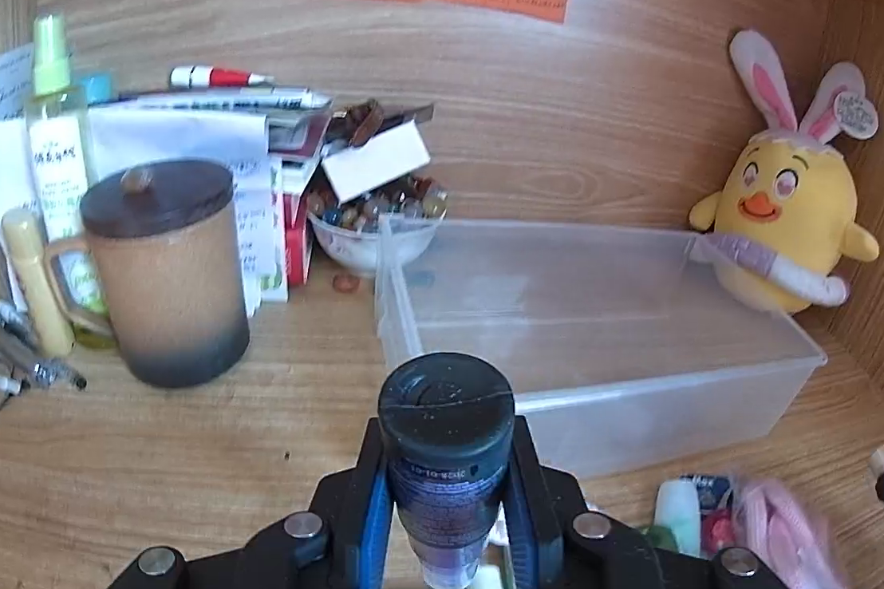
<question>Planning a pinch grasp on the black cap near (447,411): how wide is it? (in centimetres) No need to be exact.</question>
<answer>Probably around 3 cm.</answer>
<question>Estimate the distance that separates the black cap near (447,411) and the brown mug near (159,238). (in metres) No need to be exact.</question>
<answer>About 0.18 m apart.</answer>
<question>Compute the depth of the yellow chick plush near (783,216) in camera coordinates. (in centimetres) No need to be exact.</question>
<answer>Approximately 35 cm.</answer>
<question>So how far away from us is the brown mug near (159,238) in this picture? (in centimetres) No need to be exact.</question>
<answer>Roughly 20 cm.</answer>
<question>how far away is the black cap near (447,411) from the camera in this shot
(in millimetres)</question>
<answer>Approximately 92 mm.</answer>
